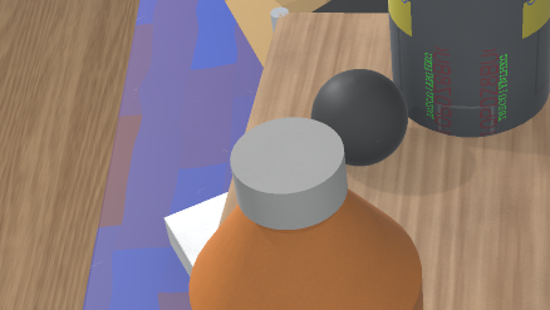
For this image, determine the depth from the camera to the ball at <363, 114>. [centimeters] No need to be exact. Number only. 50
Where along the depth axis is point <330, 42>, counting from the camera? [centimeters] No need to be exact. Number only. 60
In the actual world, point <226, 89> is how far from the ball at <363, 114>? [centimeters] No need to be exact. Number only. 47
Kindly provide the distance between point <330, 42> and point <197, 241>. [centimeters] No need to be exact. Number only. 24
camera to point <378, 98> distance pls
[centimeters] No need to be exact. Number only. 50
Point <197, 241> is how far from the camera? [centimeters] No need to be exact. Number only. 79
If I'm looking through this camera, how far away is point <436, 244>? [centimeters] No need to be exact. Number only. 48
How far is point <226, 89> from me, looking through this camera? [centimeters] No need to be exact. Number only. 96
